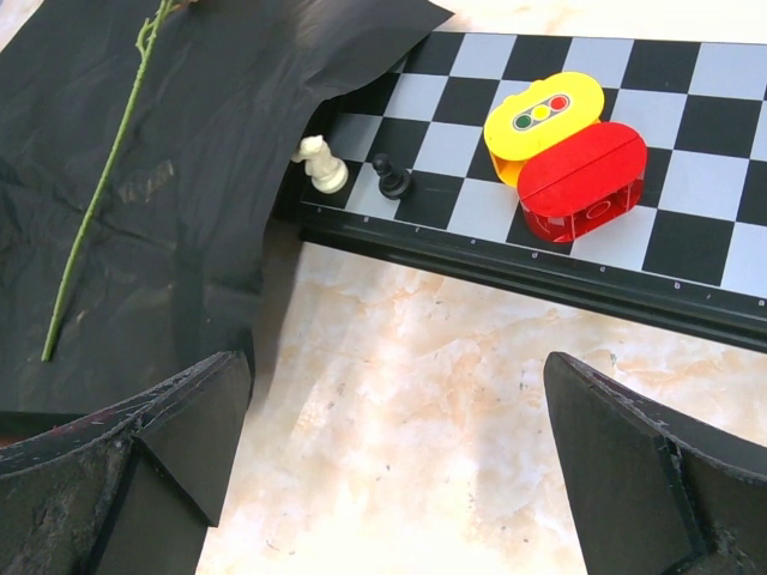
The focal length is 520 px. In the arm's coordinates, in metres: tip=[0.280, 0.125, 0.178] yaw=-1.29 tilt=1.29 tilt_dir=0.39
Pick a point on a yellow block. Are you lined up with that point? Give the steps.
Yellow block: pixel (544, 114)
Going straight down, the gripper lands at: (494, 435)
Gap right in the picture ≈ 0.051 m
Gap up in the picture ≈ 0.150 m
Picture right, in the arm's axes = (cos(yaw), sin(yaw)) = (cos(-1.29), sin(-1.29)) = (0.277, -0.961)
Picture up, in the arm's axes = (-sin(yaw), cos(yaw)) = (0.961, 0.277)
Move = gap right × picture right + gap up × picture up = 0.051 × (0.277, -0.961) + 0.150 × (0.961, 0.277) = (0.158, -0.007) m
New position = tip + move = (0.280, 0.125) + (0.158, -0.007) = (0.438, 0.118) m
Distance to move = √(0.158² + (-0.007)²) = 0.158 m
Lined up (within 0.02 m)? 0.158 ≥ 0.02, so no
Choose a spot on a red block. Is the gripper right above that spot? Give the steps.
Red block: pixel (579, 180)
Going straight down, the gripper lands at: (494, 435)
Gap right in the picture ≈ 0.061 m
Gap up in the picture ≈ 0.108 m
Picture right, in the arm's axes = (cos(yaw), sin(yaw)) = (cos(-1.29), sin(-1.29)) = (0.277, -0.961)
Picture up, in the arm's axes = (-sin(yaw), cos(yaw)) = (0.961, 0.277)
Move = gap right × picture right + gap up × picture up = 0.061 × (0.277, -0.961) + 0.108 × (0.961, 0.277) = (0.121, -0.029) m
New position = tip + move = (0.280, 0.125) + (0.121, -0.029) = (0.401, 0.096) m
Distance to move = √(0.121² + (-0.029)²) = 0.124 m
Lined up (within 0.02 m)? 0.124 ≥ 0.02, so no
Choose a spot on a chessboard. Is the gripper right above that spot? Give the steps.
Chessboard: pixel (724, 264)
Going straight down, the gripper lands at: (494, 435)
Gap right in the picture ≈ 0.123 m
Gap up in the picture ≈ 0.070 m
Picture right, in the arm's axes = (cos(yaw), sin(yaw)) = (cos(-1.29), sin(-1.29)) = (0.277, -0.961)
Picture up, in the arm's axes = (-sin(yaw), cos(yaw)) = (0.961, 0.277)
Move = gap right × picture right + gap up × picture up = 0.123 × (0.277, -0.961) + 0.070 × (0.961, 0.277) = (0.101, -0.099) m
New position = tip + move = (0.280, 0.125) + (0.101, -0.099) = (0.381, 0.026) m
Distance to move = √(0.101² + (-0.099)²) = 0.141 m
Lined up (within 0.02 m)? 0.141 ≥ 0.02, so no
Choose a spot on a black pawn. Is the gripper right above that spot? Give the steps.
Black pawn: pixel (396, 179)
Going straight down, the gripper lands at: (494, 435)
Gap right in the picture ≈ -0.040 m
Gap up in the picture ≈ 0.145 m
Picture right, in the arm's axes = (cos(yaw), sin(yaw)) = (cos(-1.29), sin(-1.29)) = (0.277, -0.961)
Picture up, in the arm's axes = (-sin(yaw), cos(yaw)) = (0.961, 0.277)
Move = gap right × picture right + gap up × picture up = -0.040 × (0.277, -0.961) + 0.145 × (0.961, 0.277) = (0.128, 0.079) m
New position = tip + move = (0.280, 0.125) + (0.128, 0.079) = (0.408, 0.204) m
Distance to move = √(0.128² + 0.079²) = 0.150 m
Lined up (within 0.02 m)? 0.150 ≥ 0.02, so no
